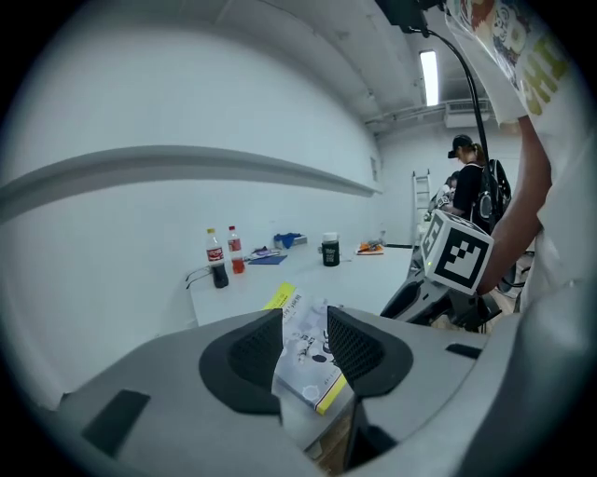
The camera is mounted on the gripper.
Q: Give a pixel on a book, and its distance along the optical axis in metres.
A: 308,359, 0.20m
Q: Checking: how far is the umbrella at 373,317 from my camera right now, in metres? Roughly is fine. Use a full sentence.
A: I don't see the umbrella anywhere in the frame.
